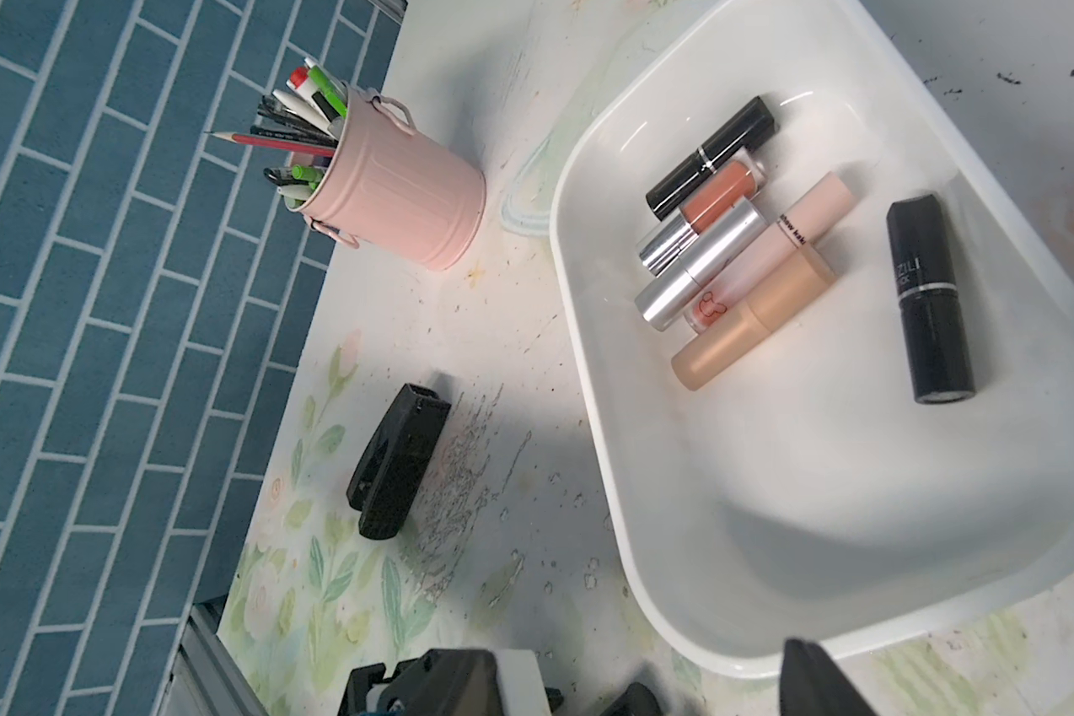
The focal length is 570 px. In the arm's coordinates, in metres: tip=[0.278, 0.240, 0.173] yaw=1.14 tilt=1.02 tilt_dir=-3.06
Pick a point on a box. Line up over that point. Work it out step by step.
Box: at (850, 486)
Where the gripper would land: (840, 636)
Error right in the image ≈ -0.008 m
Error up in the image ≈ 0.049 m
Image right, in the arm's axes = (cos(yaw), sin(yaw)) = (cos(1.14), sin(1.14)) = (0.418, 0.909)
Image up, in the arm's axes = (-sin(yaw), cos(yaw)) = (-0.909, 0.418)
Move = error right × image right + error up × image up = -0.008 × (0.418, 0.909) + 0.049 × (-0.909, 0.418) = (-0.048, 0.013) m
Target = tip + move = (0.278, 0.240) + (-0.048, 0.013) = (0.230, 0.253) m
Distance to move = √((-0.048)² + 0.013²) = 0.050 m
Lined up already (within 0.02 m)? 0.050 ≥ 0.02, so no
